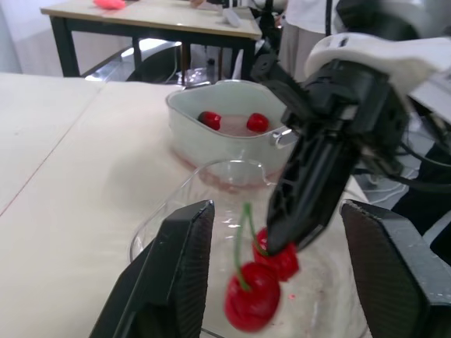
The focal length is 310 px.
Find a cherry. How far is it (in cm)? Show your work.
Location: (250, 308)
Edges: (241, 330), (263, 264)
Apparent size = sqrt((263 - 241)^2 + (330 - 264)^2) = 70 px
Actual size: about 3.3 cm
Depth = focal length * actual size / apparent size = 310 * 3.3 / 70 = 14.6 cm
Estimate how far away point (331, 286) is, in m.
0.268
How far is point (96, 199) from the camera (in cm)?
32.3
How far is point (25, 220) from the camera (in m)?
0.290
